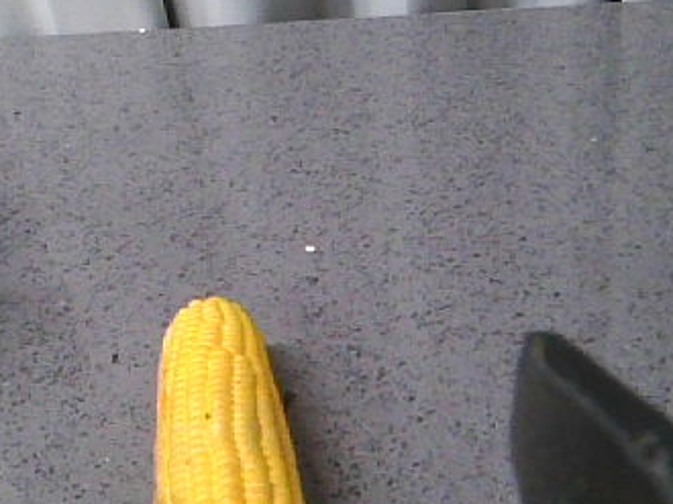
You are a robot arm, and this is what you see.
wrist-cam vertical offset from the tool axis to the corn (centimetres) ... 14 down
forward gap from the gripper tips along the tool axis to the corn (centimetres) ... 15
